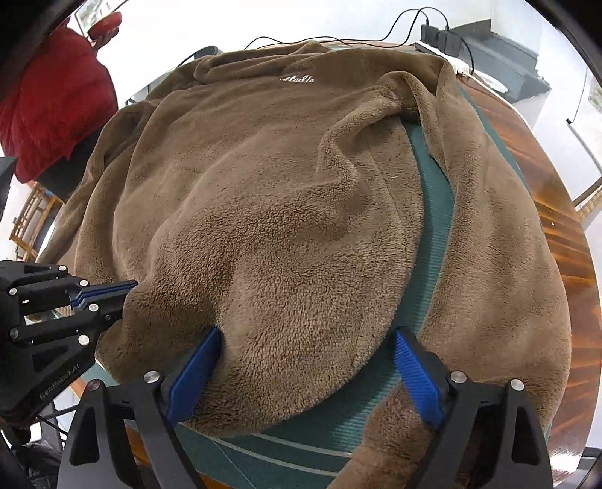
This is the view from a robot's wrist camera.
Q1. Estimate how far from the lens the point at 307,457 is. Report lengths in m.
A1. Roughly 0.083m

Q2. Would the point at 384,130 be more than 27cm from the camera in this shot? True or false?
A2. False

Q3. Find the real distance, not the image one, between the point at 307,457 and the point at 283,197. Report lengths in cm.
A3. Roughly 13.2cm

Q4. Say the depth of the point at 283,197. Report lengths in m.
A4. Roughly 0.115m

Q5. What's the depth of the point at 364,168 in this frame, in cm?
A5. Roughly 14.0cm

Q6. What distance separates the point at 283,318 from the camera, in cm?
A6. Roughly 9.5cm

